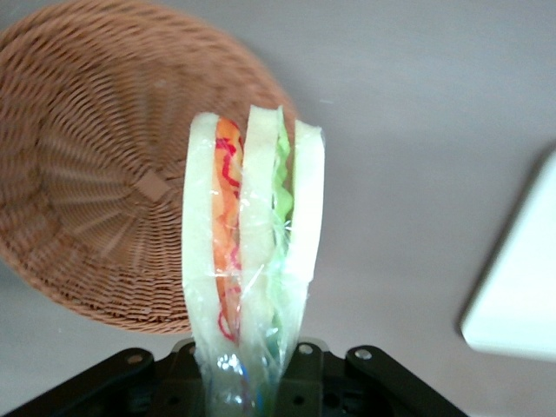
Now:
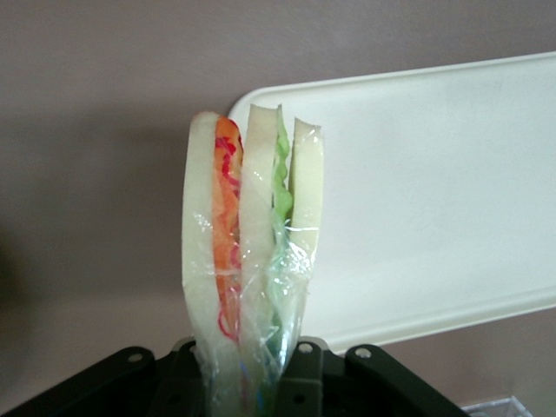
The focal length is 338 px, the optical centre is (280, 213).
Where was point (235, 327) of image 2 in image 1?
moved
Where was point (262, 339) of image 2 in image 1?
moved
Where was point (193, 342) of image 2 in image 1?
on the gripper
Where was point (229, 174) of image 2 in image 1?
moved
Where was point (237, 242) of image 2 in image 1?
moved
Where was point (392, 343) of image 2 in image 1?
[544, 357]
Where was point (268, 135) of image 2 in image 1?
moved
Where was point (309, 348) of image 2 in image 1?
on the gripper
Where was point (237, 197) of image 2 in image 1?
moved
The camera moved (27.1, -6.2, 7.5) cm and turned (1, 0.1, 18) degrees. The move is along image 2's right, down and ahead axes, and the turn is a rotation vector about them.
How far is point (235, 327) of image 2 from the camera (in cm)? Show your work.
Same point in image 1: it moved, so can't triangulate
Depth by eye ≈ 10.6 cm
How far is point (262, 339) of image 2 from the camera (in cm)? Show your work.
Same point in image 1: it moved, so can't triangulate
Depth by eye ≈ 10.4 cm
